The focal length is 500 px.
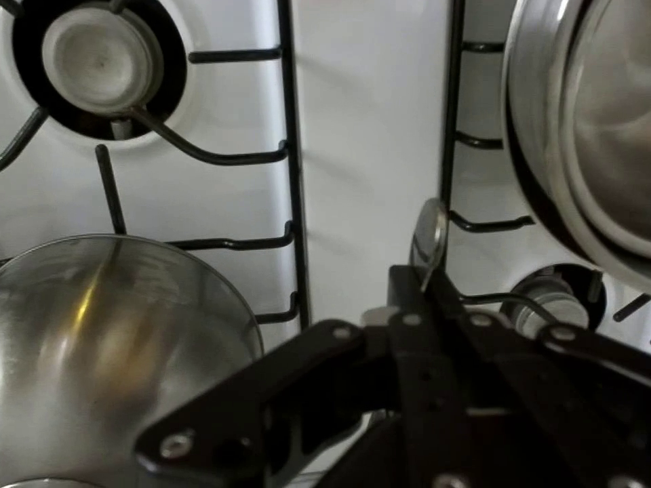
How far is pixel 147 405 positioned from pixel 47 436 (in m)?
0.04

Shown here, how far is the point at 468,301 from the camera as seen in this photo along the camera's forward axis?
40.4 centimetres

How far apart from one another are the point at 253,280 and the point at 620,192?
24.2cm

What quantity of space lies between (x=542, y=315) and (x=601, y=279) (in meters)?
0.07

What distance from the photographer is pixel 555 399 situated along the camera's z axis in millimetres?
91

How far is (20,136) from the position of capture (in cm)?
27.5

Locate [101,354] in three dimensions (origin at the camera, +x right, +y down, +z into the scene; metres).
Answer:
(-0.116, 0.057, 0.257)

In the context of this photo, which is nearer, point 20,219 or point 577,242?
point 577,242

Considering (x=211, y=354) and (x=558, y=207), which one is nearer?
(x=558, y=207)

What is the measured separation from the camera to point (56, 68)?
0.29 metres

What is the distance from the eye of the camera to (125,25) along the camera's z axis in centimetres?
29.0

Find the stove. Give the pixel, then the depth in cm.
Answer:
(370, 135), 32.6 cm

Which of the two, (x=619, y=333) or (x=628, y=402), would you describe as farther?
(x=619, y=333)

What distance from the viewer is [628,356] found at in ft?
0.37

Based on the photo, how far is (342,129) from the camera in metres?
0.32

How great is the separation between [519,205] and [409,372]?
304 mm

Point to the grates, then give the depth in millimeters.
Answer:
[295, 204], 341 millimeters

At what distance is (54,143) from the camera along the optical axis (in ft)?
1.06

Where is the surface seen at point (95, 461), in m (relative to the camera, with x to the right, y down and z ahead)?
(-0.103, 0.097, 0.222)
